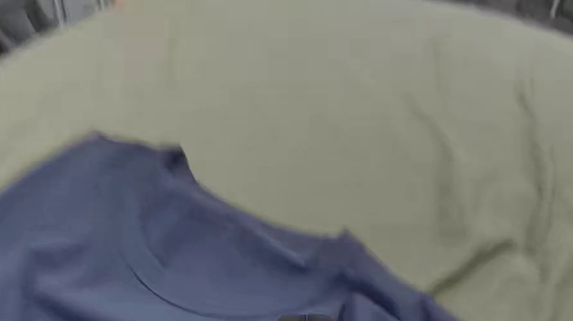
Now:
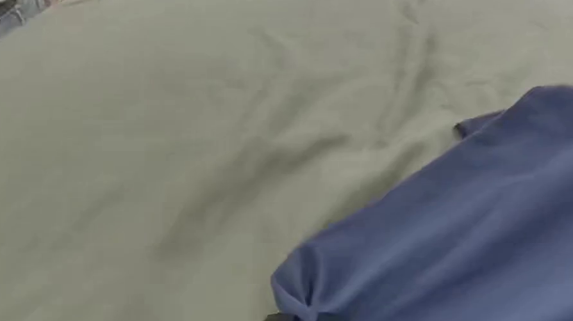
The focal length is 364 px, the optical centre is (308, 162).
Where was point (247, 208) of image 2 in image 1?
[469, 307]
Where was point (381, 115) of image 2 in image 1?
[536, 232]
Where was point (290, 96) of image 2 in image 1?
[470, 200]
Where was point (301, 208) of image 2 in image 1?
[503, 310]
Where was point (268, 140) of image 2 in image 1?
[467, 245]
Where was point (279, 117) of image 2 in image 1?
[469, 222]
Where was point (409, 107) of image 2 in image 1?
[552, 226]
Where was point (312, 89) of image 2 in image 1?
[484, 195]
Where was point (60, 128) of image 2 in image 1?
[253, 182]
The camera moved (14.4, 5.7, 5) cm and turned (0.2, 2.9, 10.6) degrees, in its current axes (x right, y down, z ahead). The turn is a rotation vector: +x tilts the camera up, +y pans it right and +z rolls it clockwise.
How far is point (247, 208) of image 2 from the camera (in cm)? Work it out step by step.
Same point in image 1: (469, 307)
Lens distortion: too large to triangulate
Estimated depth ≈ 17.5 cm
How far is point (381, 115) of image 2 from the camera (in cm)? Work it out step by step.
Same point in image 1: (536, 232)
Lens distortion: too large to triangulate
Estimated depth ≈ 23.3 cm
